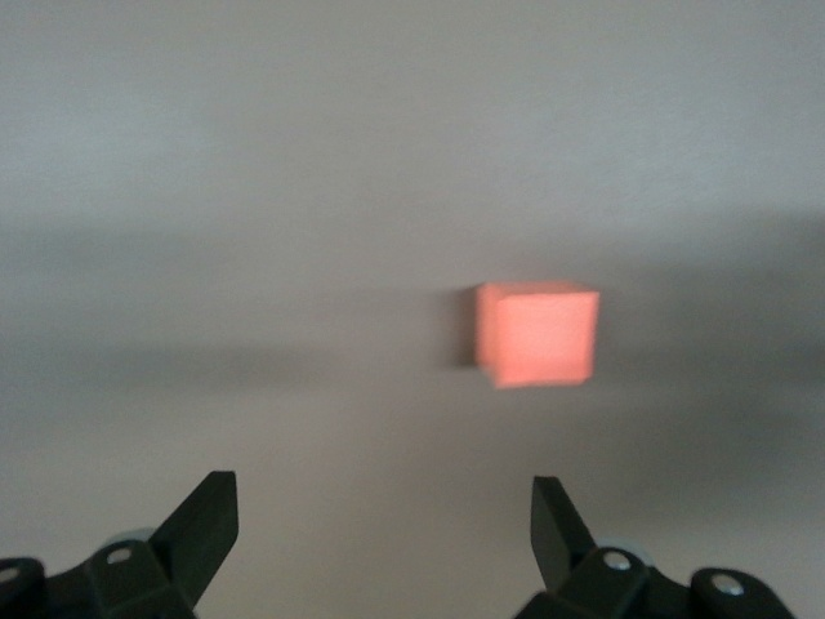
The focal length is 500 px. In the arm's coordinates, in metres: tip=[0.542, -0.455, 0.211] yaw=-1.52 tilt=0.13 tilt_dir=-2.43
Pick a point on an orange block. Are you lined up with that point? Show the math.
Orange block: at (538, 333)
Where the gripper would land: (378, 344)
Offset right in the image ≈ 0.102 m
Offset up in the image ≈ 0.018 m
Image right, in the arm's axes = (cos(yaw), sin(yaw)) = (cos(-1.52), sin(-1.52)) = (0.051, -0.999)
Image up, in the arm's axes = (-sin(yaw), cos(yaw)) = (0.999, 0.051)
Move = offset right × image right + offset up × image up = 0.102 × (0.051, -0.999) + 0.018 × (0.999, 0.051) = (0.023, -0.101) m
Target = tip + move = (0.542, -0.455) + (0.023, -0.101) = (0.565, -0.556) m
Length of the move = √(0.023² + (-0.101)²) = 0.104 m
Lined up (within 0.02 m)? 0.104 ≥ 0.02, so no
